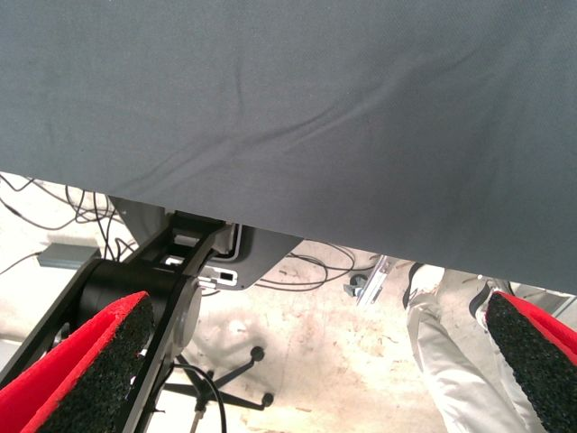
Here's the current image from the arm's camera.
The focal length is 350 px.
**Question:** Give an estimate of the distance between the surface at <46, 329> and the surface at <96, 22>. Round it.
**Answer:** 38 cm

**Question:** What's the distance from my viewpoint to the surface at <363, 140>? Round it.
**Answer:** 20 cm

**Question:** Is the surface at <433, 317> in front of the surface at <96, 22>, as seen from the camera?
**Answer:** no

